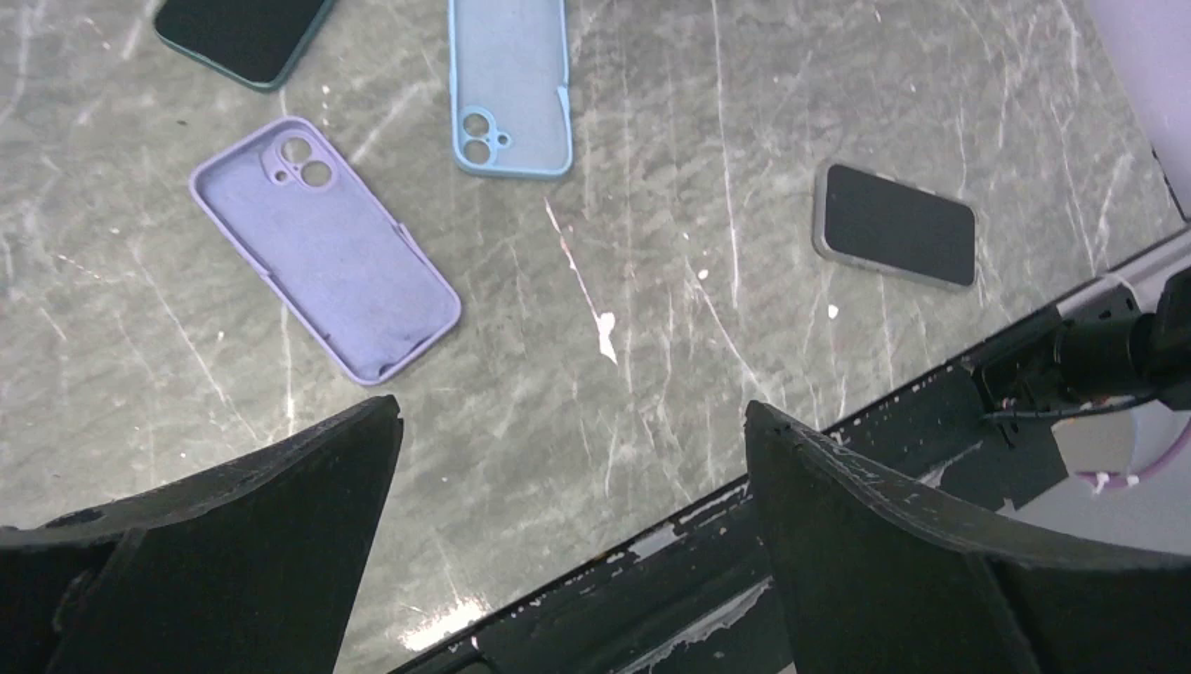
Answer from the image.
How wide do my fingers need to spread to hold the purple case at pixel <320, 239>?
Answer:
Approx. 76 mm.
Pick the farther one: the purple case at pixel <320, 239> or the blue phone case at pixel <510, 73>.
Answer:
The blue phone case.
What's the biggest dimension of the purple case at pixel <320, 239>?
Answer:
Approx. 153 mm.
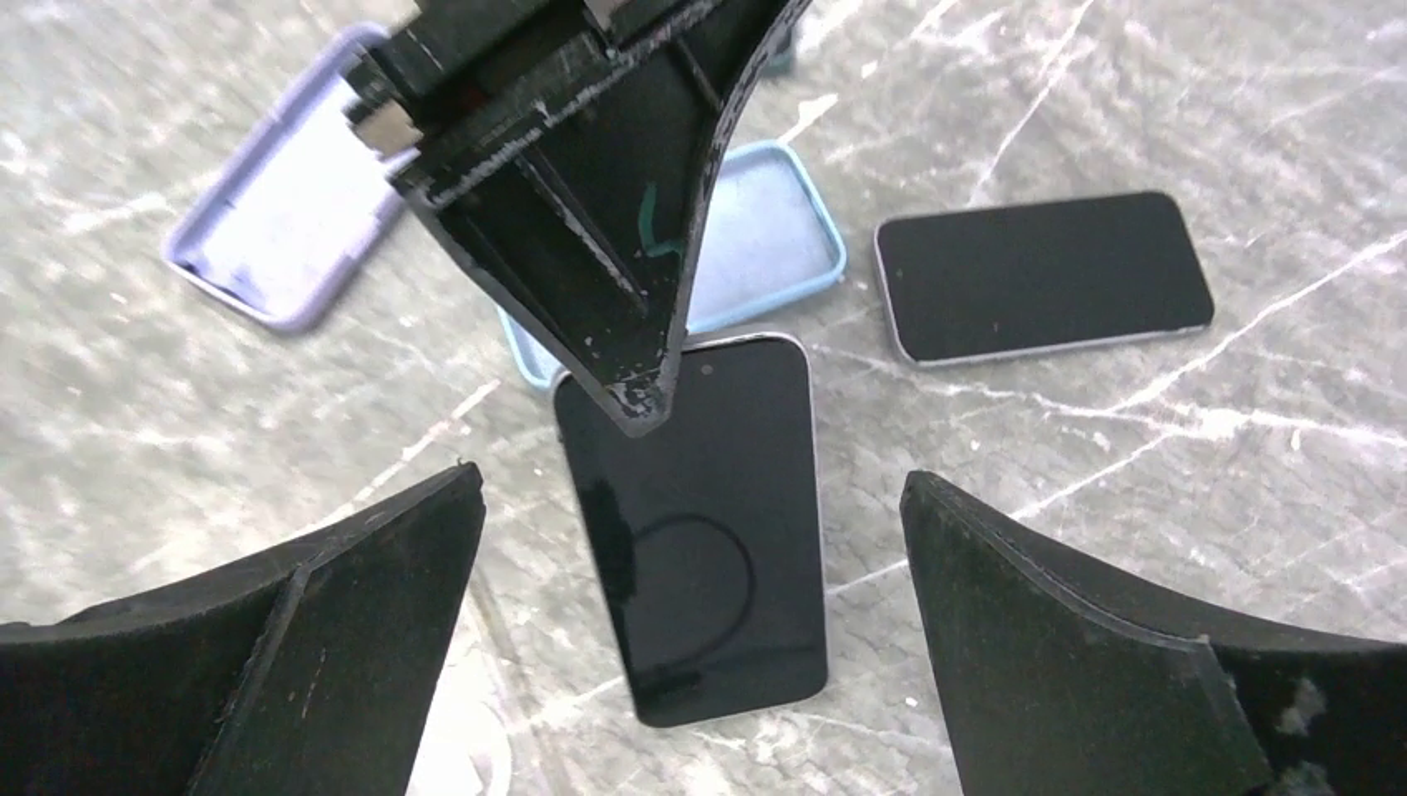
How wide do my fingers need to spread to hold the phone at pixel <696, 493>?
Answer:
Approx. 69 mm.
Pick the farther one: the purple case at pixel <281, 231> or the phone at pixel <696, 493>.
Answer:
The purple case.
